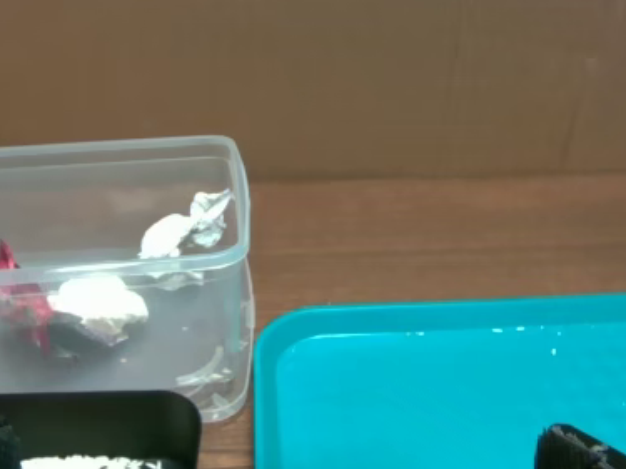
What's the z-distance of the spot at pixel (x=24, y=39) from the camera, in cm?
52.0 cm
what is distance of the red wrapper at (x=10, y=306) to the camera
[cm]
26.2 cm
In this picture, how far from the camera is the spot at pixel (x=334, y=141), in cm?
59.9 cm
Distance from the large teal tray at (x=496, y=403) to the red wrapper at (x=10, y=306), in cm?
27.4 cm
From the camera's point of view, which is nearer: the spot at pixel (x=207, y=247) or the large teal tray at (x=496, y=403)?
the large teal tray at (x=496, y=403)
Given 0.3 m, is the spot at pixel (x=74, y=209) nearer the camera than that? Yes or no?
no
